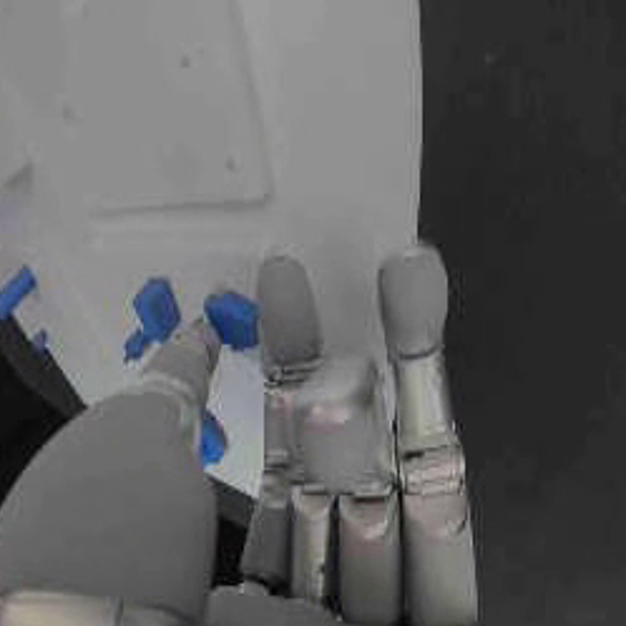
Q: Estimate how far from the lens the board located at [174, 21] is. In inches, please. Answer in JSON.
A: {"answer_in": 4}
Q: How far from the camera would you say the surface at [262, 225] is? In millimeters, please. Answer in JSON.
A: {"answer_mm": 132}
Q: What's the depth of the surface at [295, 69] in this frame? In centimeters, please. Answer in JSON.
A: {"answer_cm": 10}
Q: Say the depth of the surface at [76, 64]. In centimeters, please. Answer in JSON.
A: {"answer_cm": 11}
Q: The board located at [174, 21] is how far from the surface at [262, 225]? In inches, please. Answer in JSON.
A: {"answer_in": 3}
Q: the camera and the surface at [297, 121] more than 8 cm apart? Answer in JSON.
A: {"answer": true}
